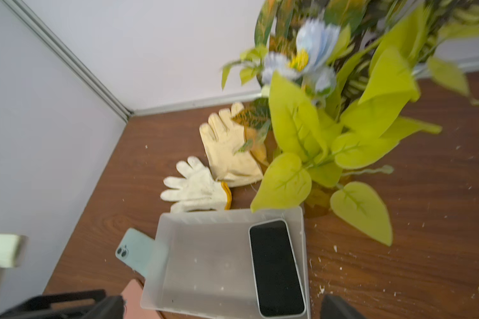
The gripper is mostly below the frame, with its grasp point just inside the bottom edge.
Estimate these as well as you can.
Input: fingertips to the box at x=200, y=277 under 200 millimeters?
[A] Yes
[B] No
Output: B
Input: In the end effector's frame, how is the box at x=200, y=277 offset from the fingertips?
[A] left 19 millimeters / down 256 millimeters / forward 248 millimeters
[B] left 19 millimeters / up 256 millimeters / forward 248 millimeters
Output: A
